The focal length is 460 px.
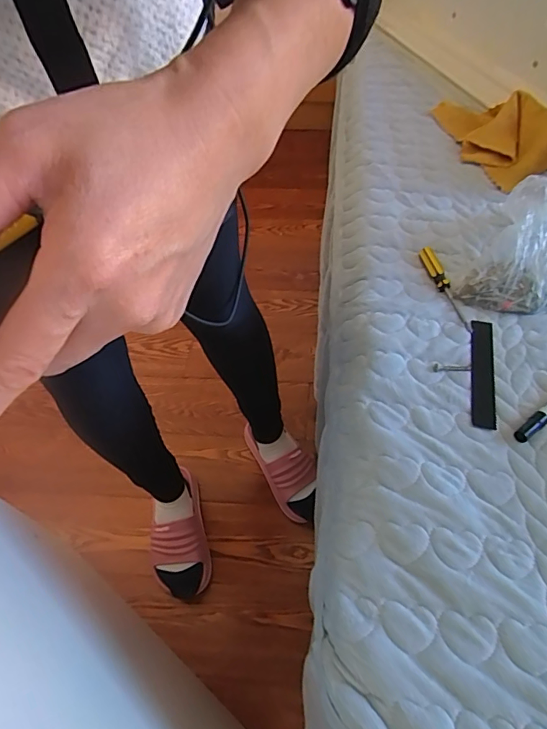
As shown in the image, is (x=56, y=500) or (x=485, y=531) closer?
(x=485, y=531)

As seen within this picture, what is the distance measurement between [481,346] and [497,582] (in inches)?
10.46

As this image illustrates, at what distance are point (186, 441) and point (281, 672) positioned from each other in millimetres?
459

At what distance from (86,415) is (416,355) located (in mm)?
429

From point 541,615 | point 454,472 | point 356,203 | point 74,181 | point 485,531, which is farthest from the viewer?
point 356,203

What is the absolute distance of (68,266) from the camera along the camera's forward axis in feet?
0.50

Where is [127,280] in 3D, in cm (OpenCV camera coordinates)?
(-5.0, -2.8, 16.5)

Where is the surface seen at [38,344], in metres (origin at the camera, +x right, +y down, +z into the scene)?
(-0.077, -0.006, 0.158)

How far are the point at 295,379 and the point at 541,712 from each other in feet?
2.63

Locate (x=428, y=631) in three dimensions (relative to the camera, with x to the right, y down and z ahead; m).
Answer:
(0.116, 0.200, 0.324)

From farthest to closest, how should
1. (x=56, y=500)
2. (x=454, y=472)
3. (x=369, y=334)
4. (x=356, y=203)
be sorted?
(x=56, y=500)
(x=356, y=203)
(x=369, y=334)
(x=454, y=472)

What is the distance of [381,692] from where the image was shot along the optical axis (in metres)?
0.30

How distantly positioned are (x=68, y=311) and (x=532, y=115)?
838 millimetres

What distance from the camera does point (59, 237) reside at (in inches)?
6.08

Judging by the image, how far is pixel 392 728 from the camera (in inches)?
11.27

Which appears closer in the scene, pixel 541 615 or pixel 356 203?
pixel 541 615

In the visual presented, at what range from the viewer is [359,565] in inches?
14.23

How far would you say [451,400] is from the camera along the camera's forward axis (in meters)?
0.46

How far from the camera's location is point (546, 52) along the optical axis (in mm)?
813

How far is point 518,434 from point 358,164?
19.74 inches

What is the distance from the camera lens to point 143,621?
75.9 cm

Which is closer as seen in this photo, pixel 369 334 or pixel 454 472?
pixel 454 472

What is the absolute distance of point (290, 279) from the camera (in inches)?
47.81
